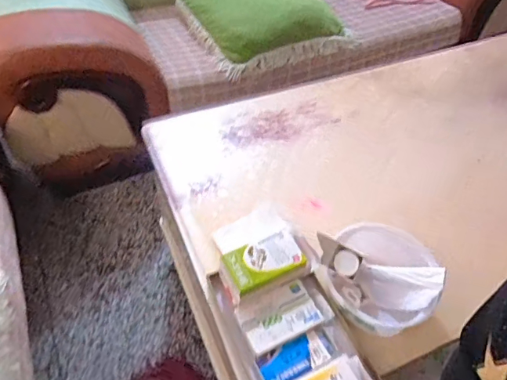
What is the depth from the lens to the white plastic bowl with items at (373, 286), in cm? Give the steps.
Opposite edges: (316, 275), (446, 275)
Physical size across the view ≈ 21.2 cm
Apparent size = 446 - 316 = 130 px
Focal length ≈ 450 px
Distance from the camera = focal length * physical size / apparent size = 450 * 21.2 / 130 = 73.4 cm
